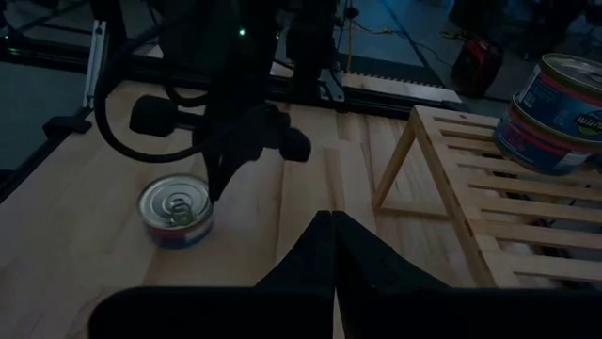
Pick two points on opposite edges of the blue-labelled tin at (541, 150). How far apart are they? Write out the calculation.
Physical span ≈ 4.0 cm
Edges: (532, 169), (552, 130)
Apparent span = √((552 − 532)² + (169 − 130)²) = 44 px
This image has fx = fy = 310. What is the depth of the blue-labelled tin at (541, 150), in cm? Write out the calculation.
Distance from the camera = focal length × physical span ÷ apparent span = 310 × 4.0 ÷ 44 = 28.2 cm
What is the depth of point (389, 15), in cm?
383.3
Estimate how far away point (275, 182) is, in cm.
46.0
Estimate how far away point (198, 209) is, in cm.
35.2
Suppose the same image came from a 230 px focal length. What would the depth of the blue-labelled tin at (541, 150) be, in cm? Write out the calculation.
Distance from the camera = focal length × physical span ÷ apparent span = 230 × 4.0 ÷ 44 = 20.9 cm
